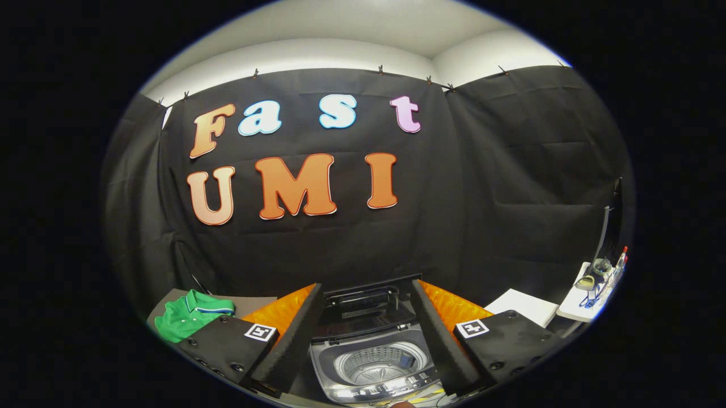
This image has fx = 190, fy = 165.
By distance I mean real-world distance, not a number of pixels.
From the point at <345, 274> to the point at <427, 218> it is 59.1 centimetres.
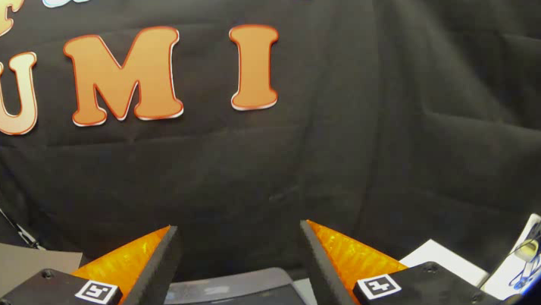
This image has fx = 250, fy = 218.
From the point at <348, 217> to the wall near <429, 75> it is 82.3 centimetres.
